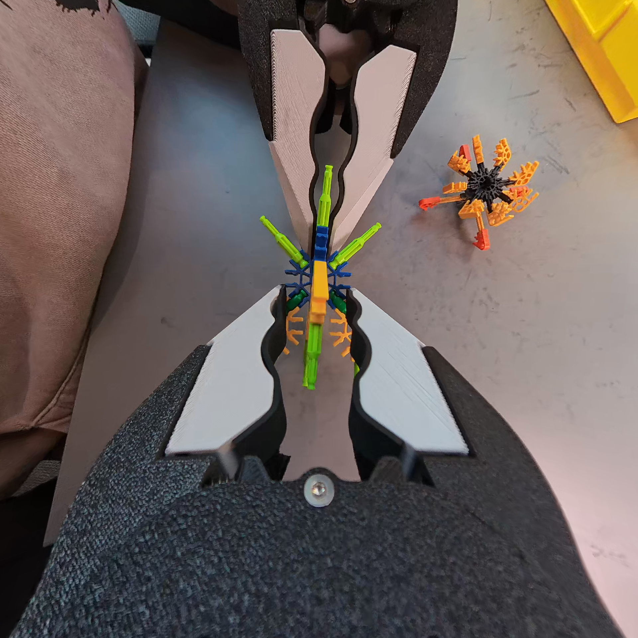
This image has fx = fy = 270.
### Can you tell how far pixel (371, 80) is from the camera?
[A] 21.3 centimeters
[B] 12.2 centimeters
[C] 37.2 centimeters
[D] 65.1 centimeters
[B]

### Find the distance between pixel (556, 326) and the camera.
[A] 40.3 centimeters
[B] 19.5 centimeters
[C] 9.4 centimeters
[B]

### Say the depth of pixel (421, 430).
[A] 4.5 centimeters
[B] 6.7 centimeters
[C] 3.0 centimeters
[B]

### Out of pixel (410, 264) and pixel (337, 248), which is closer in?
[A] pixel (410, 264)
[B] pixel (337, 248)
[B]

